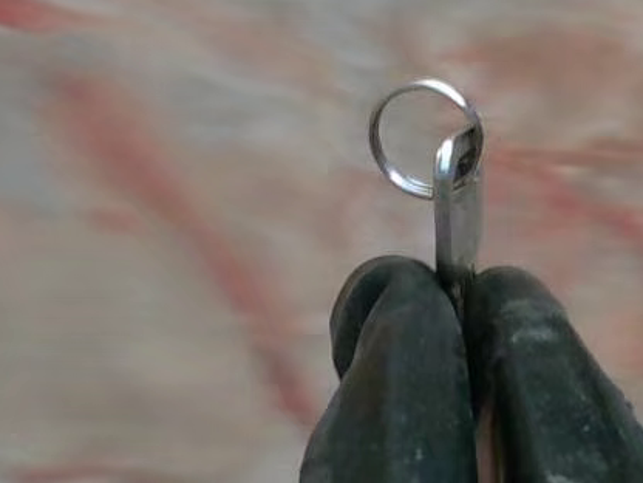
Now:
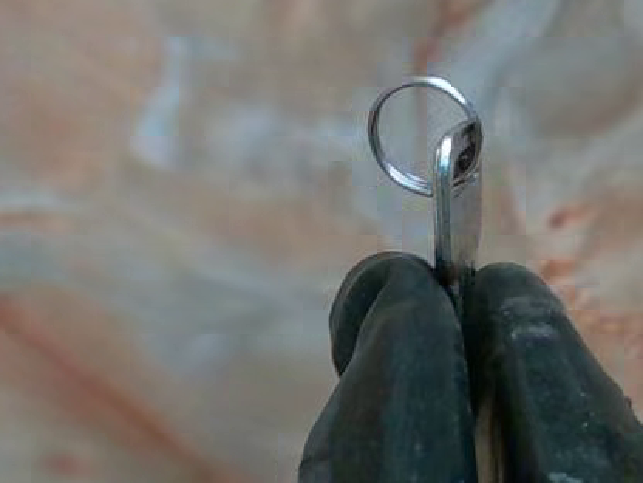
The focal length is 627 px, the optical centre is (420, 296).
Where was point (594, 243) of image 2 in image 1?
[491, 82]
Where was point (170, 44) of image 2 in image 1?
out of view
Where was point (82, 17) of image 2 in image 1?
out of view
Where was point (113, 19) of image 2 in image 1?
out of view
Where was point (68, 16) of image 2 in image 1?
out of view
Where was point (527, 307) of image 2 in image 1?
on the gripper
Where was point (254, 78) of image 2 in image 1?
out of view
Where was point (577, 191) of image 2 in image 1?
[470, 35]
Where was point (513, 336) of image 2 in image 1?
on the gripper
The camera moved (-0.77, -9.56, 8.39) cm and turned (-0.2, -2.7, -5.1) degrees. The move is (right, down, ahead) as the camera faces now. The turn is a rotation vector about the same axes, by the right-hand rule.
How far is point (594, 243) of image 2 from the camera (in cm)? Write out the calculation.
In image 1: (491, 82)
Lens distortion: small
Corrected for the turn = (491, 82) rotated by (0.2, 2.7, 5.1) degrees = (540, 87)
Parallax in y = 87 − 243 = -156 px
Pixels from centre = 87 − 296 = -209 px
Depth = (focal length × move down − pixels from centre × move ahead) / parallax = (627 × (-9.56) − (-209) × 8.39) / (-156) = (-5994.12 − (-1753.51)) / (-156) = -4240.61 / (-156) = 27.2 cm
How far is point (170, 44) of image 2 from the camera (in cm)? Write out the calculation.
In image 1: out of view, so can't triangulate
Depth ≈ 15.3 cm
